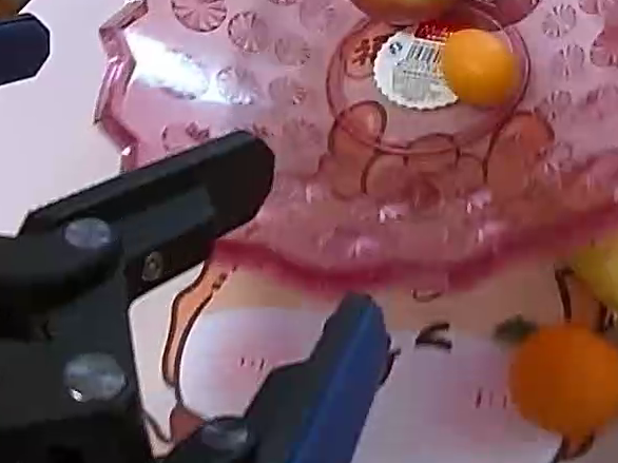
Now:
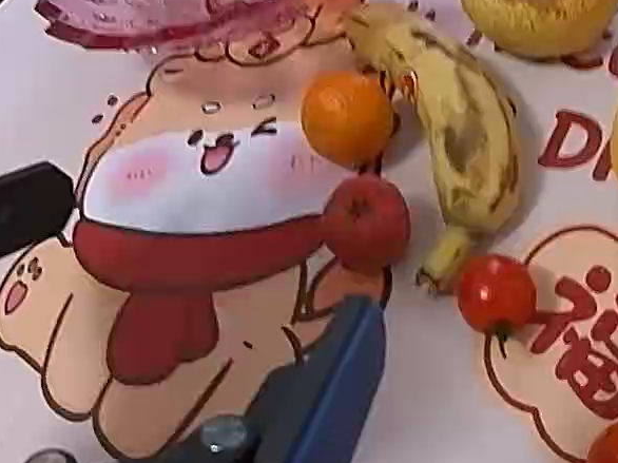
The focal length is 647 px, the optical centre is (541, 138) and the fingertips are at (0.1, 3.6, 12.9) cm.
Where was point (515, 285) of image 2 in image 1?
out of view
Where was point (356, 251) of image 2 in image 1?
out of view
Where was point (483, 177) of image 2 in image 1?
out of view
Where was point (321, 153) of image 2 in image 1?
[521, 402]
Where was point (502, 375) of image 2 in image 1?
out of view
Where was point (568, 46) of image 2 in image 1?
out of view
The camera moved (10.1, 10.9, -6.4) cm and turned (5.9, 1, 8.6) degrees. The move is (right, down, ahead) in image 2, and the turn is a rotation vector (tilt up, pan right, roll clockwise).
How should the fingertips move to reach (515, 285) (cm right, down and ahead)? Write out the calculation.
Match in image 1: out of view, so can't triangulate
Estimated depth ≈ 20.8 cm
Right of the camera = (x − centre x) × depth / focal length = (515 − 541) × 20.8 / 647 = -0.8 cm
Down from the camera = (y − centre y) × depth / focal length = (285 − 138) × 20.8 / 647 = 4.7 cm
Offset = (right, down, depth) − fingertips = (-0.8, 4.7, 20.8) − (0.1, 3.6, 12.9) = (-0.9, 1.1, 7.9) cm
If I closed now, would that point be between the fingertips? no
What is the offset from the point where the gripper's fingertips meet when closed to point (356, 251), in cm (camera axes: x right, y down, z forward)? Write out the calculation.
Match in image 1: out of view, so can't triangulate
Estimated depth ≈ 22.2 cm
Right of the camera ≈ -6.6 cm
Down from the camera ≈ 4.0 cm
Offset = (right, down, depth) − fingertips = (-6.6, 4.0, 22.2) − (0.1, 3.6, 12.9) = (-6.7, 0.4, 9.3) cm
If I closed now, would that point be between the fingertips? no
